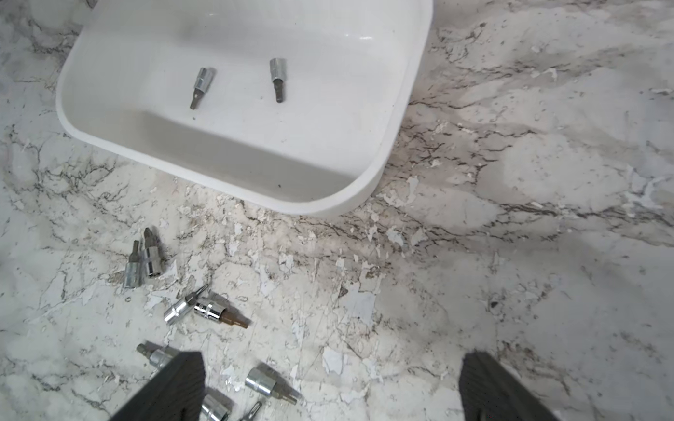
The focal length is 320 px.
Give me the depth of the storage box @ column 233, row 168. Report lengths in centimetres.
It's roughly 24.6 centimetres from the lens.

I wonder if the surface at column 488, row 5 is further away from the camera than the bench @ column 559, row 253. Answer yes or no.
Yes.

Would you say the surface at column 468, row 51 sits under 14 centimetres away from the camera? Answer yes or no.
No.

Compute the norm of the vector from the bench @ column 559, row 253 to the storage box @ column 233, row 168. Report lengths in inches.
Looks like 8.7 inches.

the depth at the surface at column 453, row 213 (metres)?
Approximately 0.212 metres.

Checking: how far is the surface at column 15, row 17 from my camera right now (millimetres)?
The camera is 347 millimetres from the surface at column 15, row 17.

